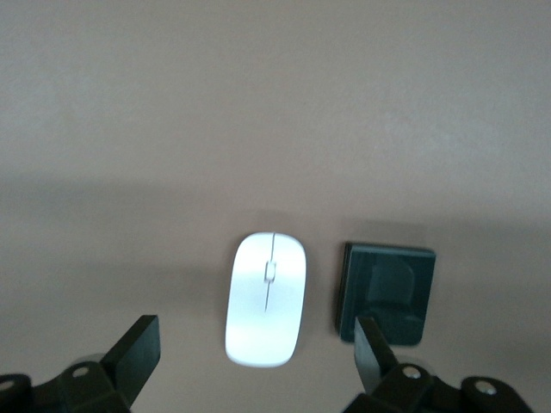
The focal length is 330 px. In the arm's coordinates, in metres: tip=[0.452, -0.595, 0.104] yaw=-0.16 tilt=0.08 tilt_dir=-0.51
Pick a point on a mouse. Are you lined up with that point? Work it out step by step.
Mouse: pixel (269, 273)
Where the gripper would land: (256, 280)
Offset right in the image ≈ 0.009 m
Offset up in the image ≈ 0.005 m
Image right, in the arm's axes = (cos(yaw), sin(yaw)) = (cos(-0.16), sin(-0.16)) = (0.987, -0.159)
Image up, in the arm's axes = (-sin(yaw), cos(yaw)) = (0.159, 0.987)
Move = offset right × image right + offset up × image up = 0.009 × (0.987, -0.159) + 0.005 × (0.159, 0.987) = (0.010, 0.004) m
Goal = tip + move = (0.452, -0.595) + (0.010, 0.004) = (0.462, -0.591) m
Length of the move = √(0.010² + 0.004²) = 0.011 m
Lined up (within 0.02 m)? 0.011 < 0.02, so yes
